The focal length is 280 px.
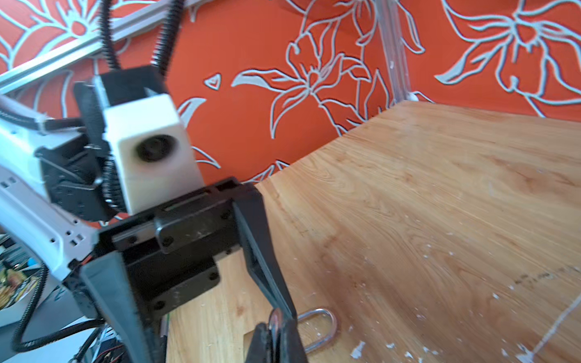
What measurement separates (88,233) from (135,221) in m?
0.26

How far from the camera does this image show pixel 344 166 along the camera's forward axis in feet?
2.05

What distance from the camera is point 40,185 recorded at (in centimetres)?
29.5

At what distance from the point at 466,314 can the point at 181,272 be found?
28.0cm

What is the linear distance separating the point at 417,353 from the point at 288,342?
0.26 m

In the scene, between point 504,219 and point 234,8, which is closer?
point 504,219

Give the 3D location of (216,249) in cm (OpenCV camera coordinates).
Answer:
(-5.7, 4.8, 20.9)

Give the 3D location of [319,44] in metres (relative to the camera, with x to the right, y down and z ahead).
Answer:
(0.073, -0.335, 0.724)

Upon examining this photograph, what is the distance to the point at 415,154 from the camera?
1.837ft

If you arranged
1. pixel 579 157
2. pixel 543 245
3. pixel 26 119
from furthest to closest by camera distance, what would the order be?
1. pixel 579 157
2. pixel 543 245
3. pixel 26 119

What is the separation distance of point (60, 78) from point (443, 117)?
2.747 ft

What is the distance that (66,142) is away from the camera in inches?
10.64

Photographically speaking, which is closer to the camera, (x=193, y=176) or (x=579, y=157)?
(x=193, y=176)

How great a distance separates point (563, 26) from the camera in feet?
1.48

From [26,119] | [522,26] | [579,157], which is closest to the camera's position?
[26,119]

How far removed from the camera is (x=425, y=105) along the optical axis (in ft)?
2.38

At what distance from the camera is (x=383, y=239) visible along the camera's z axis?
1.350 ft

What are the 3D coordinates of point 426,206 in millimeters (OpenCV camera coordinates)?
(206, 35, 435)

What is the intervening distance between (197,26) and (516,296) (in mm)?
702

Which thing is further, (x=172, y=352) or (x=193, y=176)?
(x=172, y=352)

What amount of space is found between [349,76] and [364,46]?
0.08 metres

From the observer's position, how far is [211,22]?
2.047 ft

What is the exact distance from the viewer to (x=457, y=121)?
600mm
